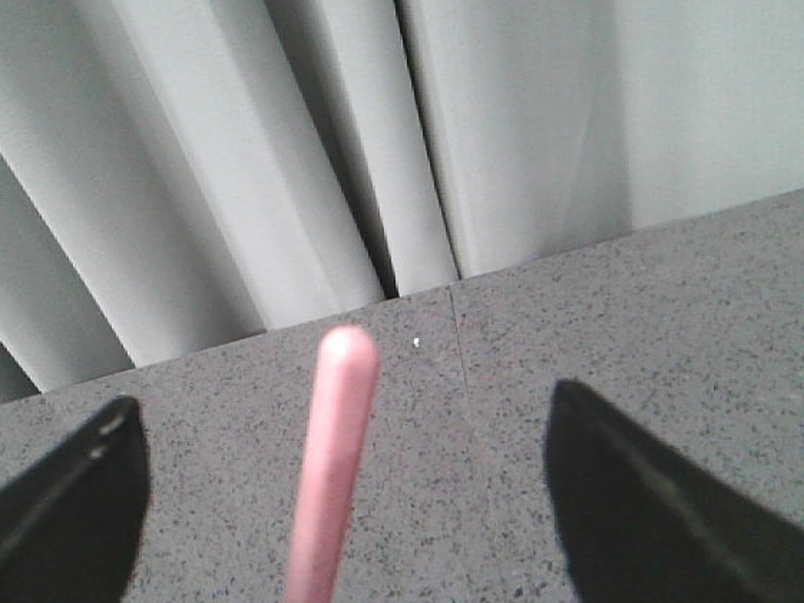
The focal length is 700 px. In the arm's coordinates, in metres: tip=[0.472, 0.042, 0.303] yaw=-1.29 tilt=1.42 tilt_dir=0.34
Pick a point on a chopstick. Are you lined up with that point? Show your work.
Chopstick: at (328, 471)
Going straight down, the gripper lands: below the picture
Offset right in the picture ≈ -0.001 m
Offset up in the picture ≈ -0.013 m (as if seen from straight overhead; perspective puts the point's pixel above the landing spot)
Picture right, in the arm's axes = (cos(yaw), sin(yaw)) = (cos(-1.29), sin(-1.29)) = (0.277, -0.961)
Picture up, in the arm's axes = (-sin(yaw), cos(yaw)) = (0.961, 0.277)
Move = offset right * picture right + offset up * picture up = -0.001 * (0.277, -0.961) + (-0.013) * (0.961, 0.277) = (-0.013, -0.003) m
New position = tip + move = (0.472, 0.042) + (-0.013, -0.003) = (0.459, 0.039) m
Distance to move = sqrt((-0.013)^2 + (-0.003)^2) = 0.013 m
Lined up (within 0.02 m)? 0.013 < 0.02, so yes
